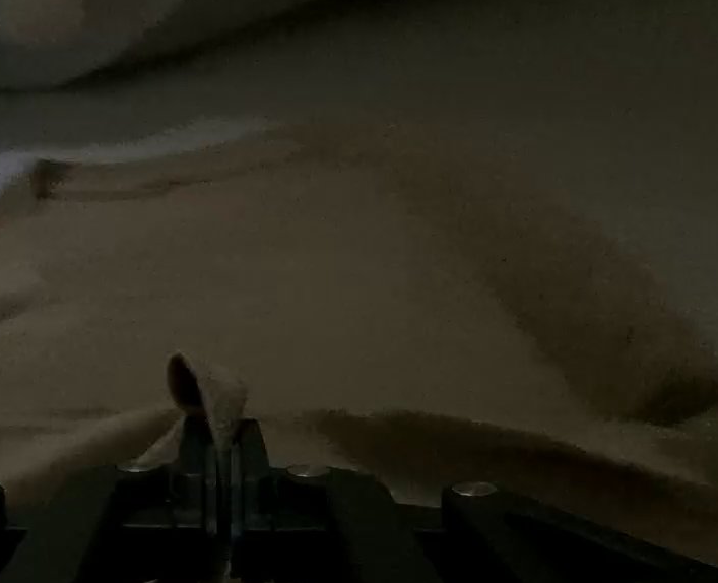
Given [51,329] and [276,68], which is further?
[276,68]

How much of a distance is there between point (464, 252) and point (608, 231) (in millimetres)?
54

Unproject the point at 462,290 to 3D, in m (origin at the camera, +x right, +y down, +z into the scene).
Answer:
(0.036, 0.000, 0.265)

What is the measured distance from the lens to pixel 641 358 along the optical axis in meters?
0.219

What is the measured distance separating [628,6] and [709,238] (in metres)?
0.152

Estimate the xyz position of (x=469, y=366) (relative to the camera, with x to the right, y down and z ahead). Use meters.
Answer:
(0.036, 0.024, 0.242)

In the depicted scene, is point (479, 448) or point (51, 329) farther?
point (51, 329)

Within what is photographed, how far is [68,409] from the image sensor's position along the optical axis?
0.942 feet

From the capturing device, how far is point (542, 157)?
0.293m

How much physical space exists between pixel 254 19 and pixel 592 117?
222mm

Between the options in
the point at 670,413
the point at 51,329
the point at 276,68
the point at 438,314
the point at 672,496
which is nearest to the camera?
the point at 672,496

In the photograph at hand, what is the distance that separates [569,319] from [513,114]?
11.2 centimetres

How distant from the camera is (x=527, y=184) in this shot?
284 millimetres

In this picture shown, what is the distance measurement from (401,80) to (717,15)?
0.159m

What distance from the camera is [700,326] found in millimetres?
221

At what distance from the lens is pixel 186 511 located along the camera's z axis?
89 millimetres

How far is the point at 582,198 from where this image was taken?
0.889 ft

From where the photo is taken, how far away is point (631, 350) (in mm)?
222

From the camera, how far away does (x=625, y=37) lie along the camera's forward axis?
0.323 m

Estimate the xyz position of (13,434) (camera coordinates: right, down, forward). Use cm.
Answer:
(-13.5, 5.9, 27.7)

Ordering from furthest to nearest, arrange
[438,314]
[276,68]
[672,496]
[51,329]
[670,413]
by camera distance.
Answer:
[276,68] > [51,329] > [438,314] > [670,413] > [672,496]

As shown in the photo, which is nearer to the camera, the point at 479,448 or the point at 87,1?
the point at 479,448
